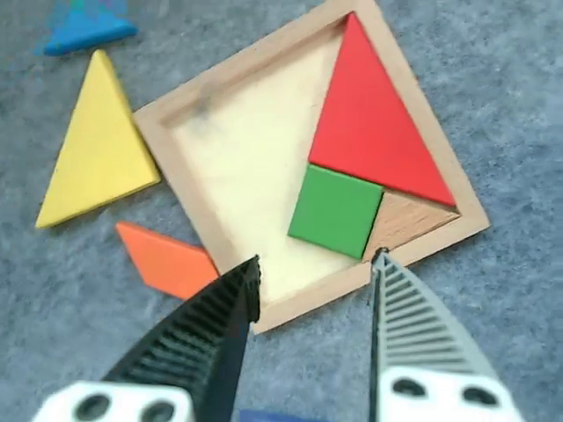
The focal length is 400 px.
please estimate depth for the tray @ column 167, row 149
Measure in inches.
The tray @ column 167, row 149 sits about 7.4 in away.

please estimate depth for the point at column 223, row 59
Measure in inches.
The point at column 223, row 59 sits about 7.5 in away.

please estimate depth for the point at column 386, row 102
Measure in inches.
The point at column 386, row 102 sits about 6.9 in away.

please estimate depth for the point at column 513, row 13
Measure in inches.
The point at column 513, row 13 sits about 6.9 in away.

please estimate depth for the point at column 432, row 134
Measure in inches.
The point at column 432, row 134 sits about 6.9 in away.

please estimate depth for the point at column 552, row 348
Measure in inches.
The point at column 552, row 348 sits about 7.3 in away.

